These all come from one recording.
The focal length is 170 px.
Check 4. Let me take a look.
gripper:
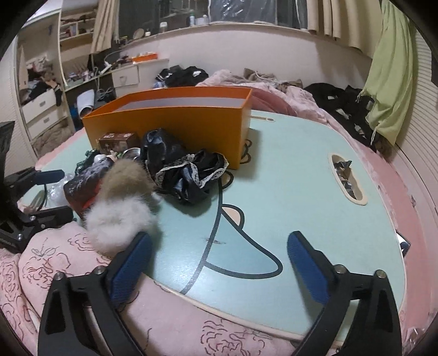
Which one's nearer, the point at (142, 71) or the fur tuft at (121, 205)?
The fur tuft at (121, 205)
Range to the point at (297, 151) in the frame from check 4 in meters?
0.216 metres
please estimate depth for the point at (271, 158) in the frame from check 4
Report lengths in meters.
0.201 metres
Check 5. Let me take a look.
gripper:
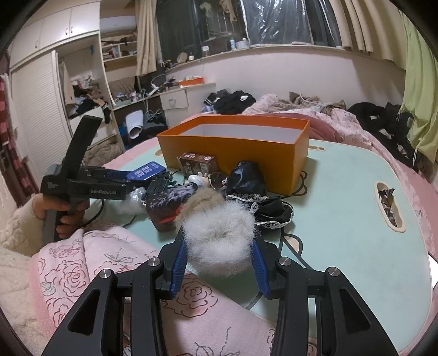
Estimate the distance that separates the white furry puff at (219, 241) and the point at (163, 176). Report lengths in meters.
0.162 metres
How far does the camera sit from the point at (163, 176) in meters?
0.232 metres
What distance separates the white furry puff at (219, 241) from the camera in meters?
0.099 metres
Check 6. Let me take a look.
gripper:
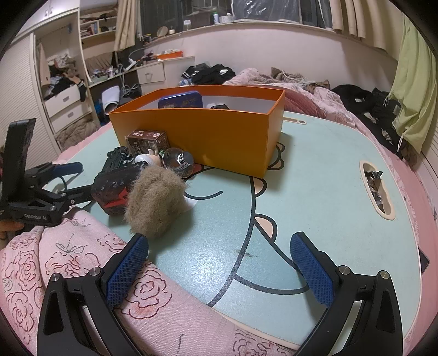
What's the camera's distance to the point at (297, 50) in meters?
0.842 metres
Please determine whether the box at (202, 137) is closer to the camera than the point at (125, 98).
Yes
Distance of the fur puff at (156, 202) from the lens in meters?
0.106 metres
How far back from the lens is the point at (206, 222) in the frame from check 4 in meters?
0.134 metres
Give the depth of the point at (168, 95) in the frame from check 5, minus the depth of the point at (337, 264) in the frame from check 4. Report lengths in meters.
1.290 metres
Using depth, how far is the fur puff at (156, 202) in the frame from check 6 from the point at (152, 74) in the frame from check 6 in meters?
1.538 metres
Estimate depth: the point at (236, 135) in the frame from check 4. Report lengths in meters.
0.154 metres
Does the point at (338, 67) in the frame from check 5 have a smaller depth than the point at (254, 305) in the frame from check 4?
No
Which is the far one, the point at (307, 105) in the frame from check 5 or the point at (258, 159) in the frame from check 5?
The point at (307, 105) in the frame from check 5
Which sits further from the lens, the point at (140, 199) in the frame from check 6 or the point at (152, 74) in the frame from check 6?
The point at (152, 74) in the frame from check 6
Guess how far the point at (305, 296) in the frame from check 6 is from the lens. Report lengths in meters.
0.081 metres
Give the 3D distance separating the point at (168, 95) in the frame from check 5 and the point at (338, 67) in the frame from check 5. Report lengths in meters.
1.486 metres
